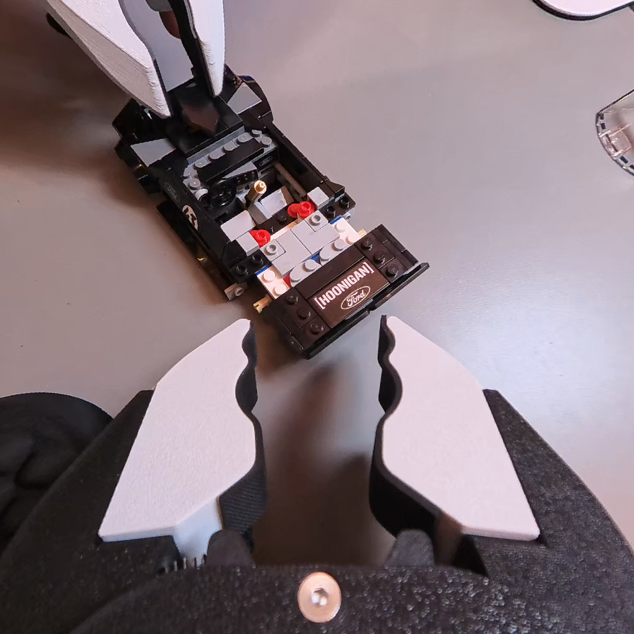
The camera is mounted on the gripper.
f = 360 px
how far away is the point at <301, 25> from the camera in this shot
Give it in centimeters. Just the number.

24.6

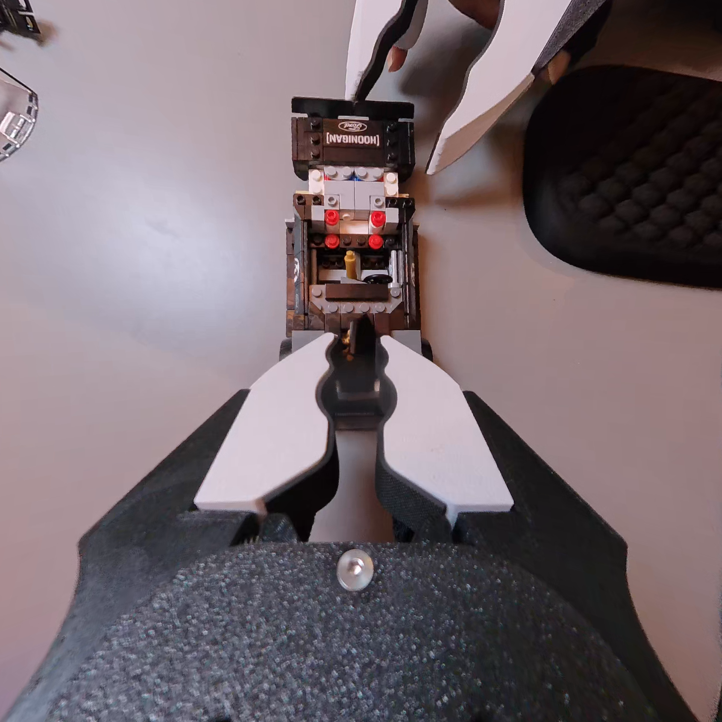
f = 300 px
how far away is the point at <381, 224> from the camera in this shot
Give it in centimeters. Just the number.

15.8

